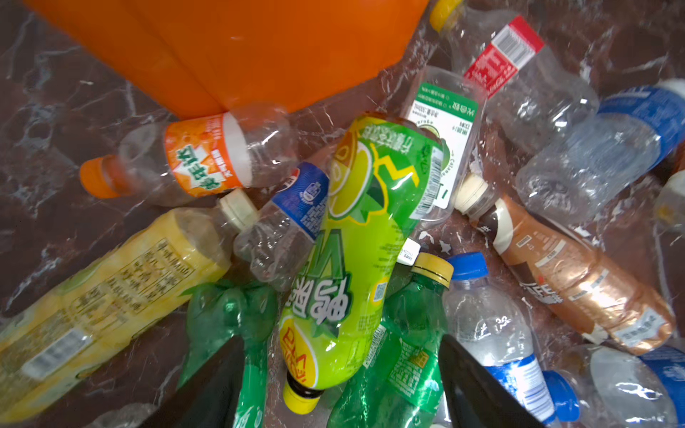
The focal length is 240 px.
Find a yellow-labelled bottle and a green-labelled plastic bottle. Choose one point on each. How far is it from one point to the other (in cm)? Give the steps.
Yellow-labelled bottle: at (82, 323), depth ≈ 15.1 cm
Green-labelled plastic bottle: at (393, 391), depth ≈ 16.1 cm
Offset across the image ≈ 20.4 cm
Depth offset = 16.1 - 15.1 = 1.0 cm
Distance = √(offset across the image² + depth offset²) = √(20.4² + 1.0²) = 20.4 cm
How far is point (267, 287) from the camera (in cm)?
18.7
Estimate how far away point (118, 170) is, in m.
0.176
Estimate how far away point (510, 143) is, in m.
0.249
